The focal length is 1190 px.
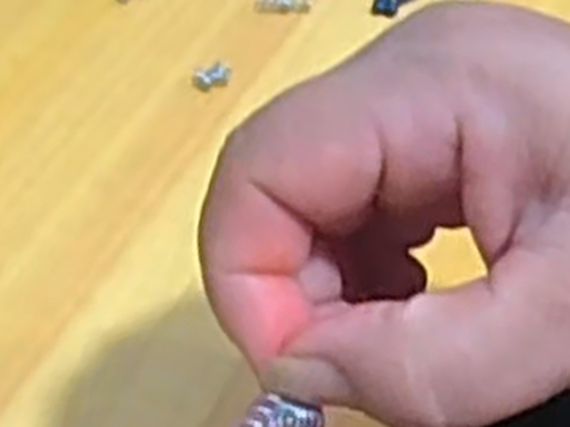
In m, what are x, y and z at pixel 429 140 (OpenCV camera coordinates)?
(0.024, -0.012, 0.196)

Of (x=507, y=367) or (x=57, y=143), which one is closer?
(x=507, y=367)

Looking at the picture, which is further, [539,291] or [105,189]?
[105,189]

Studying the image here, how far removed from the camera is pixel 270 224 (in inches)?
8.10

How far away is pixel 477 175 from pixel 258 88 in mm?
190

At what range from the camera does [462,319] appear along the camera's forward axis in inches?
7.45

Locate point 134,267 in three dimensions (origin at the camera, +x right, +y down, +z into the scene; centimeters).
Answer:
(-4.2, 1.5, 33.7)

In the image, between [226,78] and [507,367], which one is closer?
[507,367]

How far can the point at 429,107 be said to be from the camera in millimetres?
195

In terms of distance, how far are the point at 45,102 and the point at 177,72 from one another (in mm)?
42

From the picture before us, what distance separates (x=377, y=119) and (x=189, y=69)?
193 mm

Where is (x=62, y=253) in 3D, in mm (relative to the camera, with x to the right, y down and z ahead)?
(-63, 11, 343)

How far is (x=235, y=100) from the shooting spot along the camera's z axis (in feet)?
1.232

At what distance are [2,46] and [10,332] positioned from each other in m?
0.108

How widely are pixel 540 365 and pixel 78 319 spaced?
0.547 ft

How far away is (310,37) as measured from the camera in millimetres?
389

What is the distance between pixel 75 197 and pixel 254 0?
95 millimetres

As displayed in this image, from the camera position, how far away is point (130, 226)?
0.347 metres

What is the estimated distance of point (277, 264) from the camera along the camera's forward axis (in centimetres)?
20.8

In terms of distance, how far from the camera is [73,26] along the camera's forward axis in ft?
1.301

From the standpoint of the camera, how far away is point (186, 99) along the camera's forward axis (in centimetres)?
37.5
